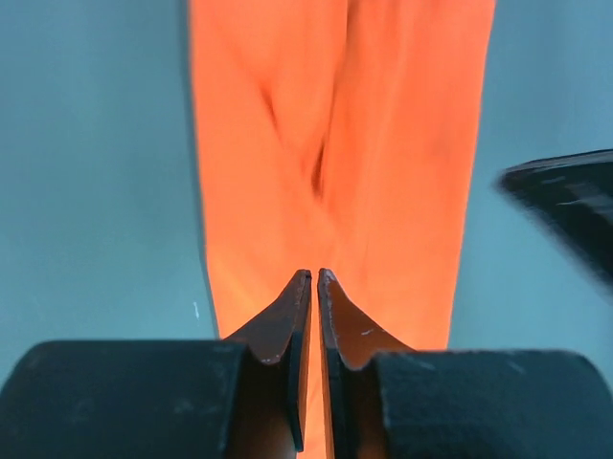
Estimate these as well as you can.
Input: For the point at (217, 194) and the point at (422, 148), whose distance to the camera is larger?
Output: the point at (422, 148)
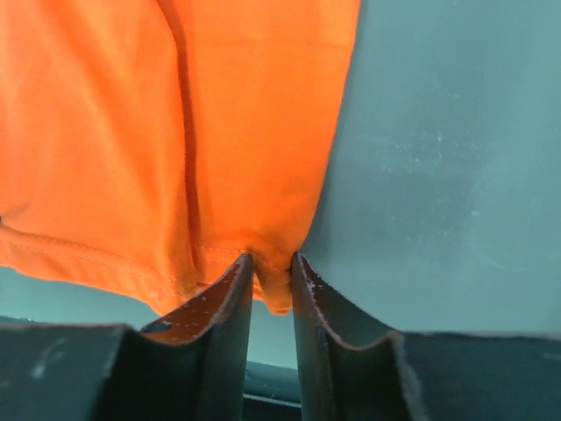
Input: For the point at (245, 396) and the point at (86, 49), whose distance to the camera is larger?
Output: the point at (245, 396)
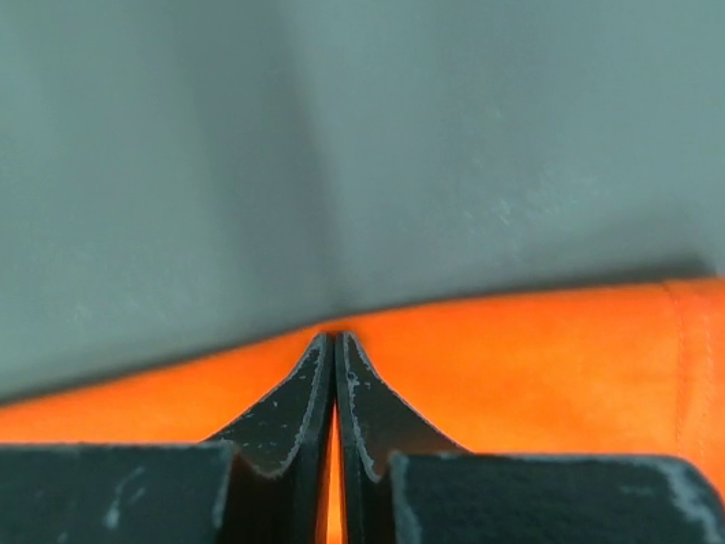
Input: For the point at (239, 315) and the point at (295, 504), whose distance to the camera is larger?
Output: the point at (239, 315)
